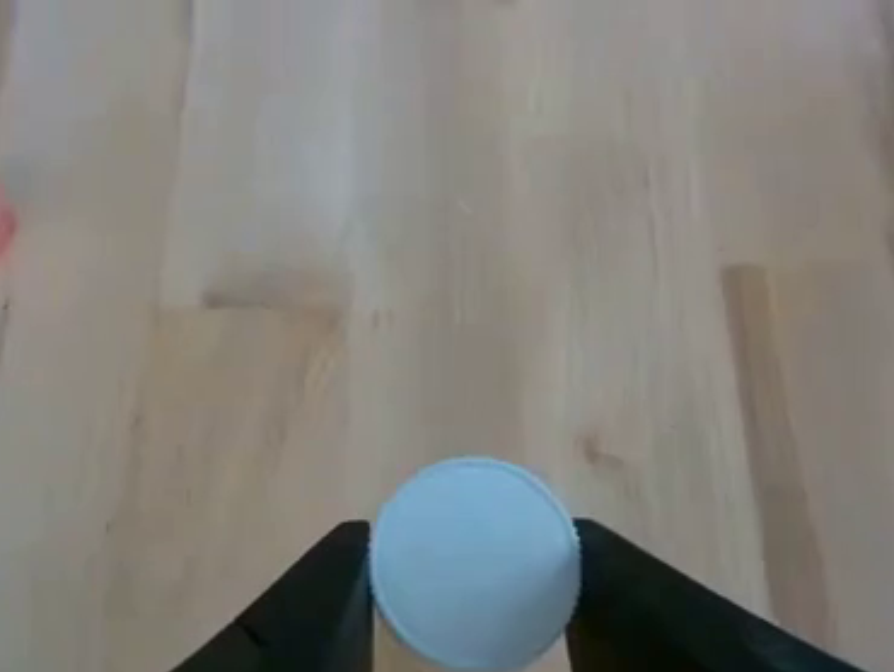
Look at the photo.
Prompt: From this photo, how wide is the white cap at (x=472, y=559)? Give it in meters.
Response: 0.025

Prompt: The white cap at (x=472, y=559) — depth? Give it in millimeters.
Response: 94

